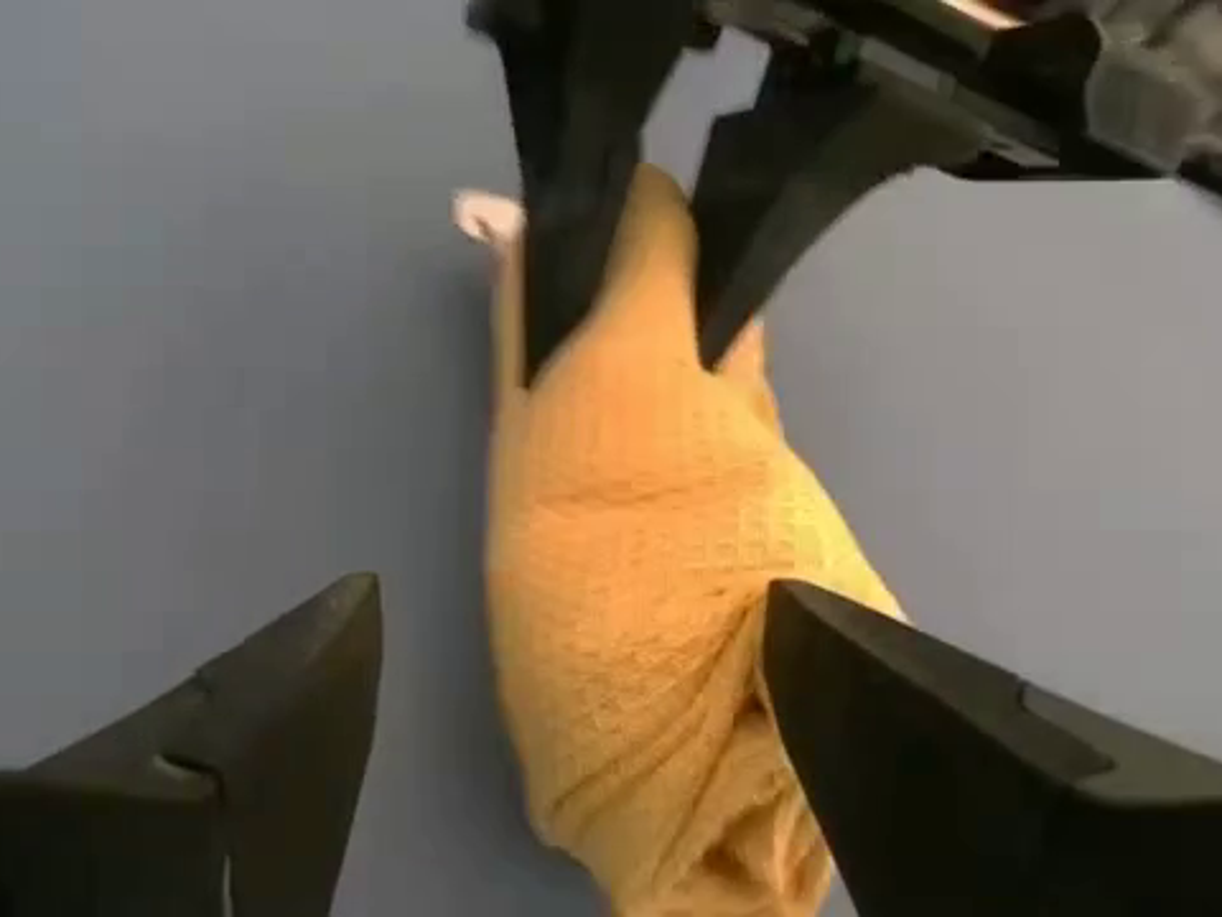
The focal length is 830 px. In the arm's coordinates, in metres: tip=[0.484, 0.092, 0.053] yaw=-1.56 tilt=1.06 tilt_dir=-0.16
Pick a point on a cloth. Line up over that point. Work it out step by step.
Cloth: at (660, 508)
Spot straight below the gripper: (535, 648)
Offset right in the image ≈ 0.018 m
Offset up in the image ≈ 0.021 m
Image right, in the arm's axes = (cos(yaw), sin(yaw)) = (cos(-1.56), sin(-1.56)) = (0.011, -1.000)
Image up, in the arm's axes = (-sin(yaw), cos(yaw)) = (1.000, 0.011)
Move = offset right × image right + offset up × image up = 0.018 × (0.011, -1.000) + 0.021 × (1.000, 0.011) = (0.021, -0.018) m
Goal = tip + move = (0.484, 0.092) + (0.021, -0.018) = (0.505, 0.074) m
Length of the move = √(0.021² + (-0.018)²) = 0.028 m
Lined up already (within 0.02 m)? 0.028 ≥ 0.02, so no
